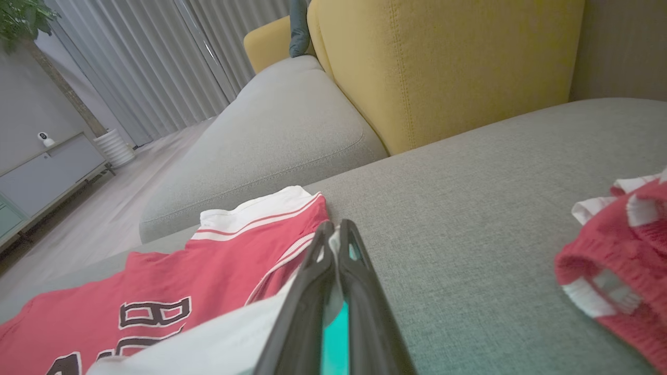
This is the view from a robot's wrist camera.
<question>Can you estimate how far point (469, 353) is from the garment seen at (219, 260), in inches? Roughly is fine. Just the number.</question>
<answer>8</answer>
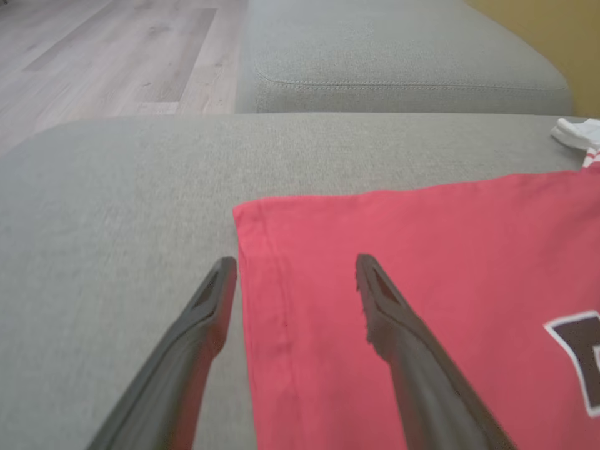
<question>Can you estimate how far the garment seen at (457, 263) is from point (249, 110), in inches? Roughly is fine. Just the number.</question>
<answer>16</answer>
